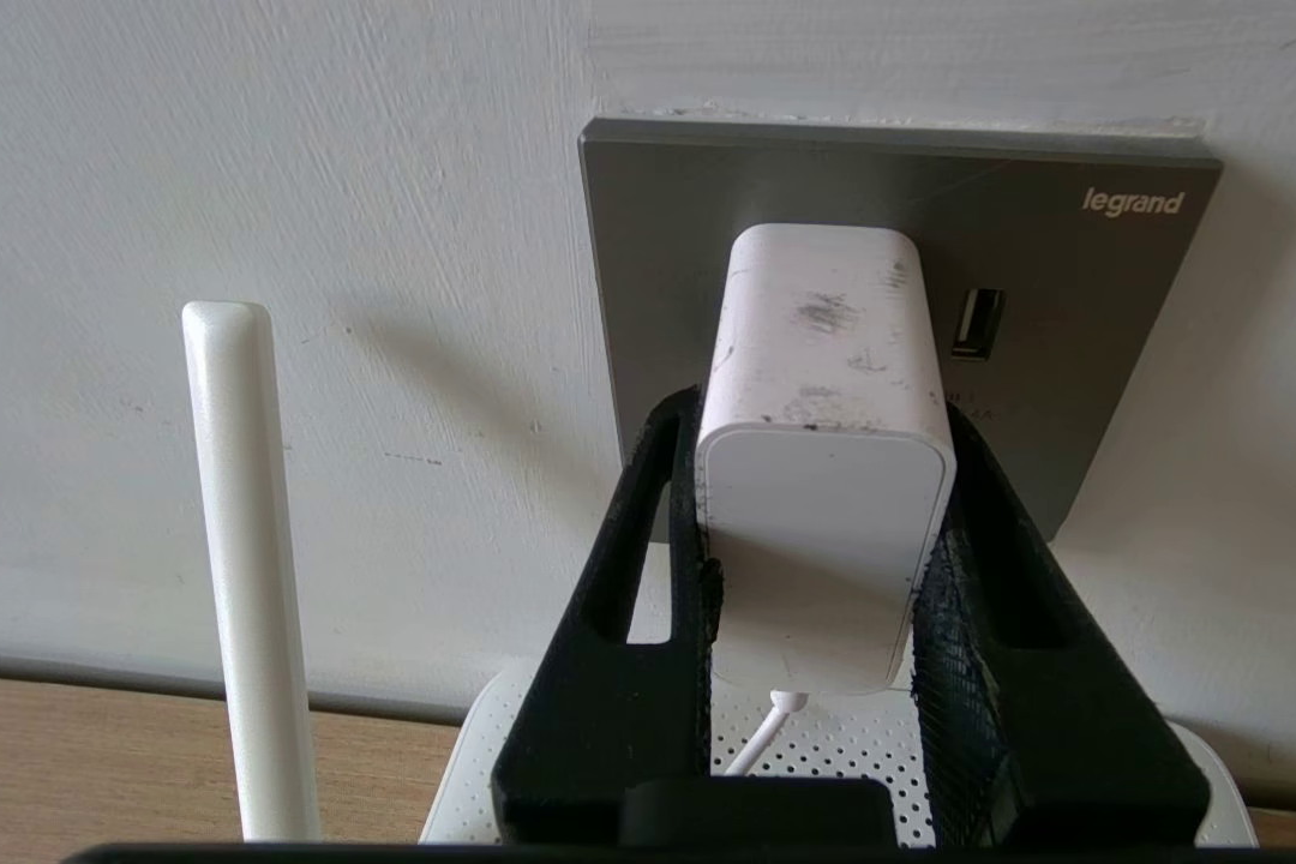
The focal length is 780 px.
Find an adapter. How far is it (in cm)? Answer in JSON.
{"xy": [823, 455], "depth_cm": 9.4}
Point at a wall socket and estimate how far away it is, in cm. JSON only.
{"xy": [989, 216], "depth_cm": 12.2}
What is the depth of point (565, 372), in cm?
16.9
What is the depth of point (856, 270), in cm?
11.7
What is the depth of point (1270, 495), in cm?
18.1
